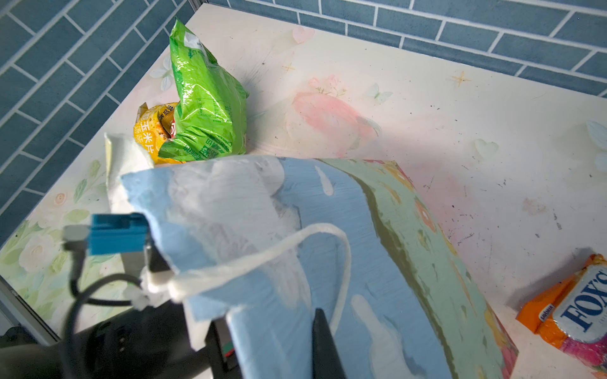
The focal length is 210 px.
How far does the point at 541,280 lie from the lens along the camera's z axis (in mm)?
279

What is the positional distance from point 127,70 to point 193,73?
1.276ft

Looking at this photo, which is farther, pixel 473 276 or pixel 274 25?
pixel 274 25

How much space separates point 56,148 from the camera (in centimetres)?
46.8

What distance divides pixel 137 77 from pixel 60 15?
15.0 centimetres

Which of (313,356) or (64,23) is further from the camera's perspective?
(64,23)

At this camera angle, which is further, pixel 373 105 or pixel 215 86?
pixel 373 105

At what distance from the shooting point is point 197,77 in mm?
300

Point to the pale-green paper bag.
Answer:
(368, 236)

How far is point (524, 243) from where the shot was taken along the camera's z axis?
29.6 centimetres

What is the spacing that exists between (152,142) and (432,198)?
1.582 ft

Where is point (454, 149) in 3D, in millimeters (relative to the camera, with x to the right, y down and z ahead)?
(244, -72, 352)

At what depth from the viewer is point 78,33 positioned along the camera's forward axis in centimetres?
43.6

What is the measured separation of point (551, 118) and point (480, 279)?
0.284m

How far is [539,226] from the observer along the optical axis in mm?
300

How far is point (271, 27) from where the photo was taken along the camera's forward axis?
0.508m

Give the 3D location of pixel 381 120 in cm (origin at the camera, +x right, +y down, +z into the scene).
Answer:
(13.6, -12.9, 38.8)

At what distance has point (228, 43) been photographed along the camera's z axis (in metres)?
0.511
